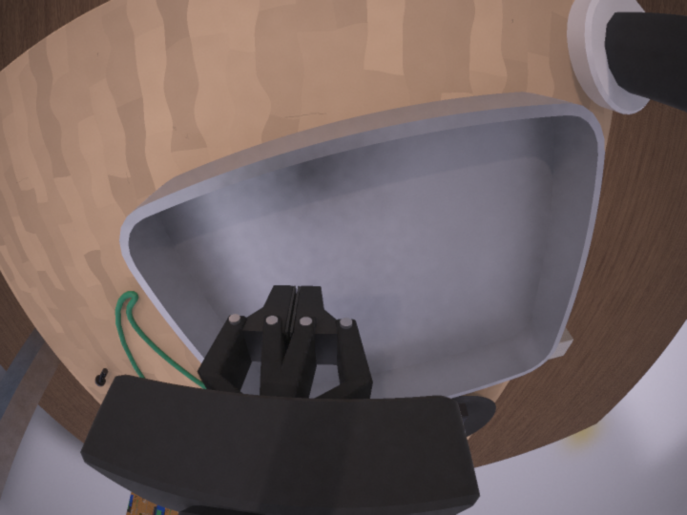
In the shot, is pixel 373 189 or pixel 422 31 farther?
pixel 373 189

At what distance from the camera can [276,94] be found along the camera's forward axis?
0.467ft

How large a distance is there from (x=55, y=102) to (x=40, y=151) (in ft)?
0.141

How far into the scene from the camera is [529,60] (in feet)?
0.428

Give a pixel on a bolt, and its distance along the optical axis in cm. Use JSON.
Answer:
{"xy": [101, 379], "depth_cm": 27.2}

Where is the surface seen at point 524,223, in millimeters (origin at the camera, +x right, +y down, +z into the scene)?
(129, -24, 191)

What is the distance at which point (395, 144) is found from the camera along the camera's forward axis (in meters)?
0.159

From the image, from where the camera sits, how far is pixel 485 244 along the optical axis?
0.199 meters

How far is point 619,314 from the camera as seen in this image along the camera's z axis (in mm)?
1704

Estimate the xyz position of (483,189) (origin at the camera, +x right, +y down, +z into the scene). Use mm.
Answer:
(88, -43, 175)

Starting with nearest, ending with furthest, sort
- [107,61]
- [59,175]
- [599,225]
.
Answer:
[107,61] → [59,175] → [599,225]

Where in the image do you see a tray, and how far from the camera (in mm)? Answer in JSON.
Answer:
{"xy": [390, 236], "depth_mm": 192}

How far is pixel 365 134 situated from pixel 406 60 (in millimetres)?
63

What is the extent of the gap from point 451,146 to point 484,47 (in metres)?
0.064

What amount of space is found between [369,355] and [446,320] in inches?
2.87

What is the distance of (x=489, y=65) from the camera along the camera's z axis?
0.134 m

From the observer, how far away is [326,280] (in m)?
0.209

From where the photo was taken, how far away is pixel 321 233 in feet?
0.616

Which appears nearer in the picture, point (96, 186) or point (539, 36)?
point (539, 36)
